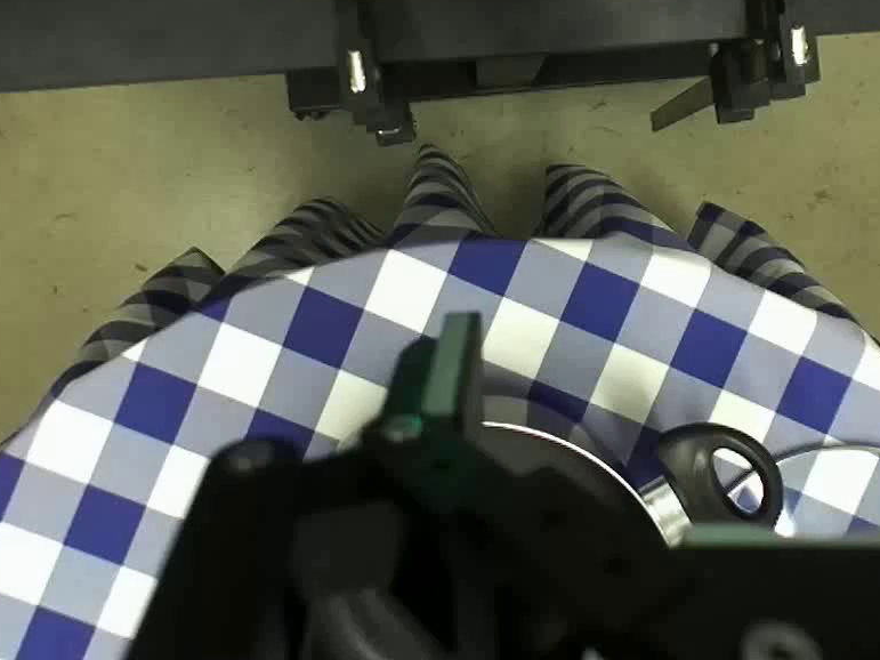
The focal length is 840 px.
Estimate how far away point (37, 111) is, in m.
1.29
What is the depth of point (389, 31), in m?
0.42
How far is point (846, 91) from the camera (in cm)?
137.2
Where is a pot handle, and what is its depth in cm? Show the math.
Position in the image: (688, 444)
Endpoints: (665, 470), (781, 479)
Size in the image = √((781 - 665)² + (479 - 470)²) = 116 px
True size ≈ 7.4 cm
Distance = focal length × true size / size in the image = 840 × 7.4 / 116 = 53.6 cm
